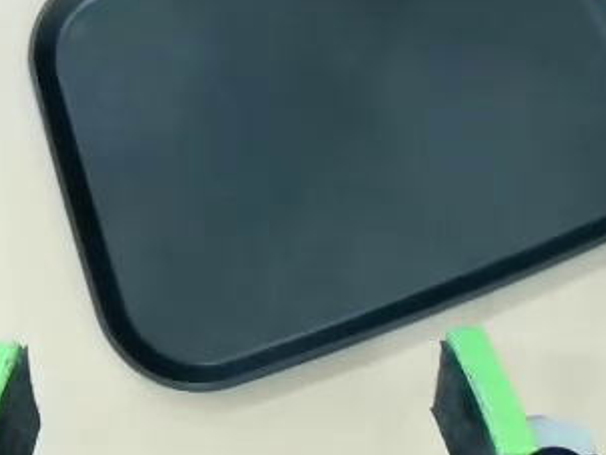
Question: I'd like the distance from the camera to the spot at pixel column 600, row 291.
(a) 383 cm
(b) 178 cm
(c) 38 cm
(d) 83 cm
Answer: c

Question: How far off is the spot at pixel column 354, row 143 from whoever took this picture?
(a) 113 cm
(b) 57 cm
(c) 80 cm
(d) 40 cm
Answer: d

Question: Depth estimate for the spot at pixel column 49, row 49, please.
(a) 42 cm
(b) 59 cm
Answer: a

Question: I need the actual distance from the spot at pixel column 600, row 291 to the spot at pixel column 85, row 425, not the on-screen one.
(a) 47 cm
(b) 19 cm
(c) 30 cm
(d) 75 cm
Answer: c

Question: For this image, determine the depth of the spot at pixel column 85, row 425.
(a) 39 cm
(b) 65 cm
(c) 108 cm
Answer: a

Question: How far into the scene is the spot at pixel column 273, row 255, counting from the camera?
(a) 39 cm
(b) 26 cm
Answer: a

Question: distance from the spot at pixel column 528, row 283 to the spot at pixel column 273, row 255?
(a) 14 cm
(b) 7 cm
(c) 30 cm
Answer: a

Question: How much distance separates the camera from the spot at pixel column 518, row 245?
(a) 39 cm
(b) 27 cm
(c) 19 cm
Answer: a

